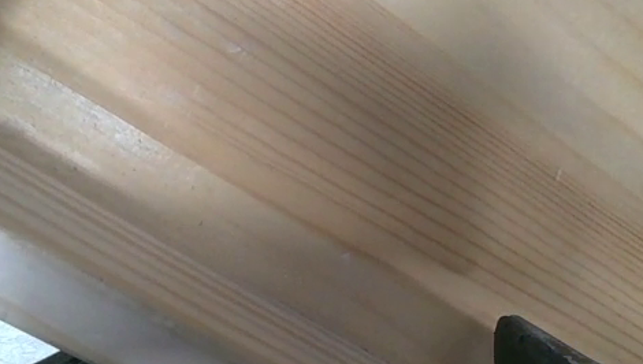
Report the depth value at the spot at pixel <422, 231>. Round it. 16 centimetres
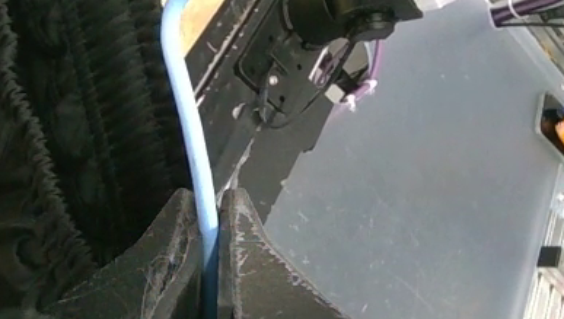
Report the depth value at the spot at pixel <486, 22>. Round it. 82 centimetres
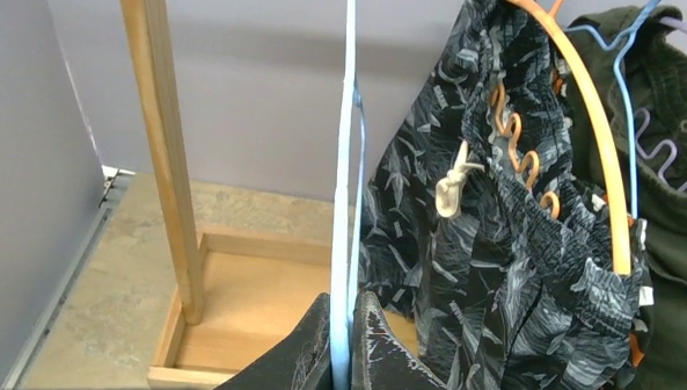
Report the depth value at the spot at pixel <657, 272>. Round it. 41 centimetres
